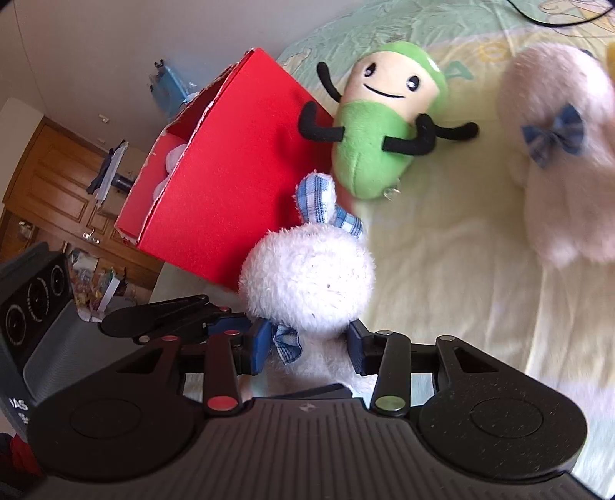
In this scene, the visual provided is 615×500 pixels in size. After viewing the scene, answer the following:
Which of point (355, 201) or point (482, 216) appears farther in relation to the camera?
point (355, 201)

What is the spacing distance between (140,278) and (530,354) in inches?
115.20

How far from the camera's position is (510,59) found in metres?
0.168

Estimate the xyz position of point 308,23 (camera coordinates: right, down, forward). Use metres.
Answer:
(-0.001, -0.547, 0.533)

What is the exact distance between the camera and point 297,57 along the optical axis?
0.513 m

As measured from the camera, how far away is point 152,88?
3.031ft

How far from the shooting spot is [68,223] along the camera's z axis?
1.950 metres

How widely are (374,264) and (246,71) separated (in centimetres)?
18.3

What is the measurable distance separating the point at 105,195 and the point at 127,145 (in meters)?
0.270

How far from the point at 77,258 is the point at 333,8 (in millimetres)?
2809

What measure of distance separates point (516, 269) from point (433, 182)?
8.8cm

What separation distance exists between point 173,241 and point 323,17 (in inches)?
25.11

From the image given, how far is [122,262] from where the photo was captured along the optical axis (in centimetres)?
232.6

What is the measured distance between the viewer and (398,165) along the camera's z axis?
18.8 cm

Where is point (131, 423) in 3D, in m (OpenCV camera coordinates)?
(-0.037, 0.036, 0.043)

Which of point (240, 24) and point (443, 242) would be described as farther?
point (240, 24)

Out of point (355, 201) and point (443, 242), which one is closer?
point (443, 242)

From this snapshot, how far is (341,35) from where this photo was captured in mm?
423

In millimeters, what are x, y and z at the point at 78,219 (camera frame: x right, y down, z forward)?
(-2142, -286, 2011)

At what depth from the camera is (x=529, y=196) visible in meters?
0.116

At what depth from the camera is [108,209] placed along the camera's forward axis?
3.724ft

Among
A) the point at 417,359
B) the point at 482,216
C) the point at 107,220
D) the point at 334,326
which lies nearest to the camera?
the point at 417,359

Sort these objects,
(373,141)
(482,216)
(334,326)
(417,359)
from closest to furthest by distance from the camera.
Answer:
(417,359) < (334,326) < (482,216) < (373,141)
